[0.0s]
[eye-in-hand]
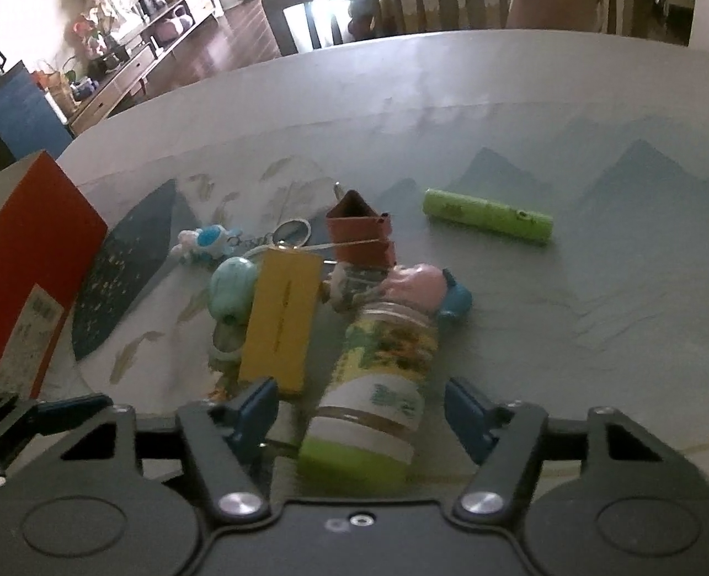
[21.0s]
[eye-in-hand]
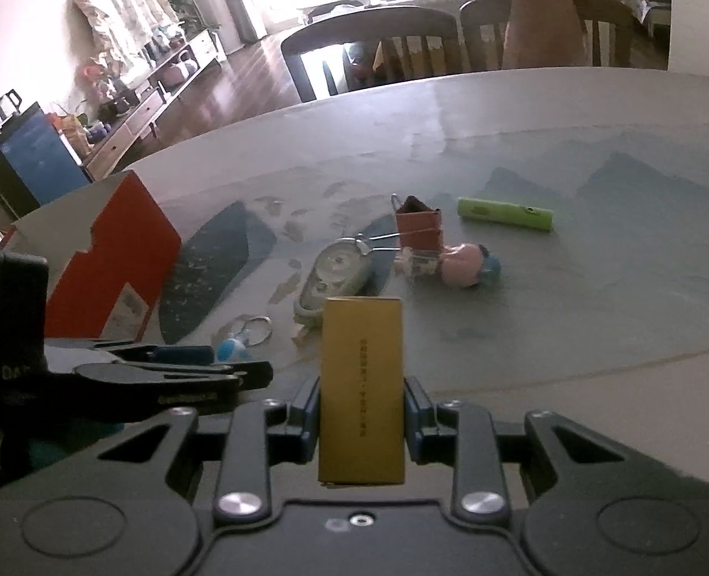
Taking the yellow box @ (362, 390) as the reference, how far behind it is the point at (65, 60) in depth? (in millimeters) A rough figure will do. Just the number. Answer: 2031
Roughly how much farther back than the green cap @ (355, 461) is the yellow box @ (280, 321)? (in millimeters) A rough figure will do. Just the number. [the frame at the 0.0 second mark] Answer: 55
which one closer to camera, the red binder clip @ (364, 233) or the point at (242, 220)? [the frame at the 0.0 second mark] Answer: red binder clip @ (364, 233)
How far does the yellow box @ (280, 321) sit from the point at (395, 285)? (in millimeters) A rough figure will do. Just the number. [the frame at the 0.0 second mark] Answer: 56
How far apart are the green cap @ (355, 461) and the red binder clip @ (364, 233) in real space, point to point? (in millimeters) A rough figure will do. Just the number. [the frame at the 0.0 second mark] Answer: 112
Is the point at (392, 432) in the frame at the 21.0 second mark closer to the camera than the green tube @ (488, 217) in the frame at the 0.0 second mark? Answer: yes
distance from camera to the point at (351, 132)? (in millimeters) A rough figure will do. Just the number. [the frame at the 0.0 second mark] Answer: 331
